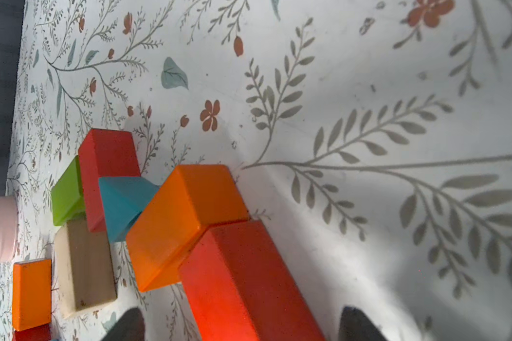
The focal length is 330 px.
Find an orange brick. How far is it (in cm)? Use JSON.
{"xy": [198, 200], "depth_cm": 13.6}
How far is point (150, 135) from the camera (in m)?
0.217
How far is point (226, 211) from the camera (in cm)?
14.0
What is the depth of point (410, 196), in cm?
10.1
